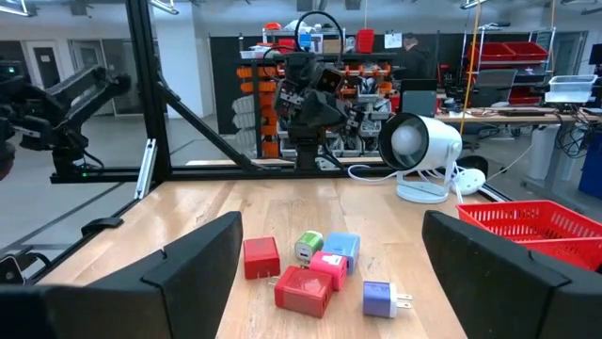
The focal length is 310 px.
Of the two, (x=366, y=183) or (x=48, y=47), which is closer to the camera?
(x=366, y=183)

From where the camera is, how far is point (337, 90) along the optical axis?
59.1 cm

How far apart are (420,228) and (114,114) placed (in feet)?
19.294

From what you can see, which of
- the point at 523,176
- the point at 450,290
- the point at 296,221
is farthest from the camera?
the point at 523,176

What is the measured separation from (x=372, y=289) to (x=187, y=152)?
3.495m

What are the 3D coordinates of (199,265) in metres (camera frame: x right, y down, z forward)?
(-0.025, 0.023, 0.073)

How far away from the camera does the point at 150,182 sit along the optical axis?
2.359ft

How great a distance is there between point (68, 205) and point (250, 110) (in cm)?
185.8

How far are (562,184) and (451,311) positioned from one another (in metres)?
3.173

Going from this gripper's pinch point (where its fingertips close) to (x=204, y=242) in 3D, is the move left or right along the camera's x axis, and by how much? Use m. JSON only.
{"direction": "left", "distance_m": 0.036}

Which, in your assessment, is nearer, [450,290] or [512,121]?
[450,290]

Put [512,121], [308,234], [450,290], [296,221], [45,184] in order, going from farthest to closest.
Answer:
[45,184] → [512,121] → [296,221] → [308,234] → [450,290]

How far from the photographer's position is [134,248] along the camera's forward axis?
0.457 metres

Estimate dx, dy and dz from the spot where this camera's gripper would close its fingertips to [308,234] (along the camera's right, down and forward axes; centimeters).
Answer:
(-0.1, 7.2, 32.1)

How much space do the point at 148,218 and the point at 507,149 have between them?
4291mm

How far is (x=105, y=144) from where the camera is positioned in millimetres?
3750

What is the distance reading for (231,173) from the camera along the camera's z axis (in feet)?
2.428

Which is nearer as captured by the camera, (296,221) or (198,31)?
(296,221)

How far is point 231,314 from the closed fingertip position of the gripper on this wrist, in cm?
27.1

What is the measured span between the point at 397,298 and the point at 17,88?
77.5 centimetres

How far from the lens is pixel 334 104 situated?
53.7cm

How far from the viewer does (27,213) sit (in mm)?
2578

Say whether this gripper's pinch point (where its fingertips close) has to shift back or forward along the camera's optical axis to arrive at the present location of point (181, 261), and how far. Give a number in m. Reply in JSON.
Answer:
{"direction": "back", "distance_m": 0.042}

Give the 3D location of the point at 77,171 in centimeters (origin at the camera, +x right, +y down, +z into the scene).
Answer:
(-55.6, 0.5, 74.4)

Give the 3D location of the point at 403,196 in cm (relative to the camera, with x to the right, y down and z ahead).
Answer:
(20.3, 5.3, 61.2)

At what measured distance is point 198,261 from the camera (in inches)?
2.84

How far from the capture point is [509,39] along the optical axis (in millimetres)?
4546
